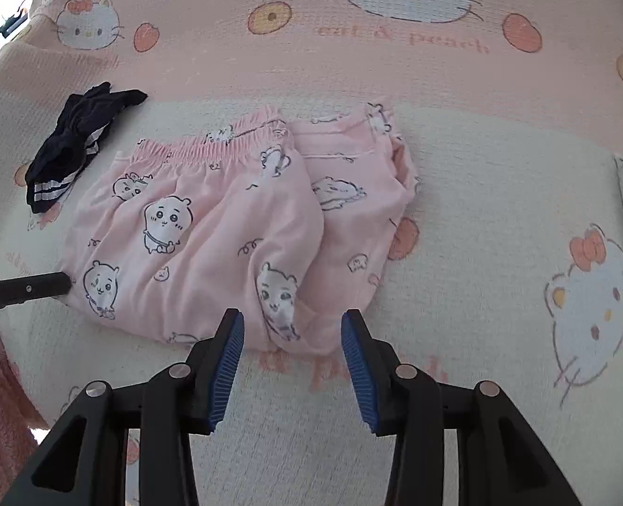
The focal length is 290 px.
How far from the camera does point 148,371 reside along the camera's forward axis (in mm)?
158

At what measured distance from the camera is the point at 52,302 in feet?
0.64

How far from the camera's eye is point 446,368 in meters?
0.14

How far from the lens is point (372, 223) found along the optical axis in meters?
0.17

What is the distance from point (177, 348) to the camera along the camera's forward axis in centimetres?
16.3
